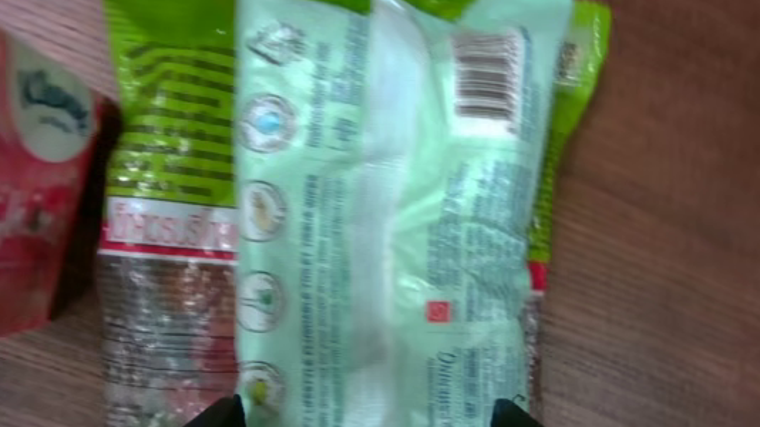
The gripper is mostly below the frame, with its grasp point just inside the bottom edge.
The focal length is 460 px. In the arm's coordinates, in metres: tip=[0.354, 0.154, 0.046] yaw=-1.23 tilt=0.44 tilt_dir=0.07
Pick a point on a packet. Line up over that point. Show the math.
Packet: at (7, 111)
Where the gripper would land: (361, 410)
Offset right in the picture: about -0.077 m
Offset up in the picture: about 0.064 m
Picture right, in the arm's axes = (cos(yaw), sin(yaw)) = (cos(-1.23), sin(-1.23)) = (0.334, -0.942)
Picture up, in the arm's axes = (-sin(yaw), cos(yaw)) = (0.942, 0.334)
Move = offset right * picture right + offset up * picture up = -0.077 * (0.334, -0.942) + 0.064 * (0.942, 0.334) = (0.035, 0.094) m
Goal = tip + move = (0.354, 0.154) + (0.035, 0.094) = (0.389, 0.248) m
Length of the move = sqrt(0.035^2 + 0.094^2) = 0.100 m
Lined up before the move (within 0.02 m)? 0.100 >= 0.02, so no
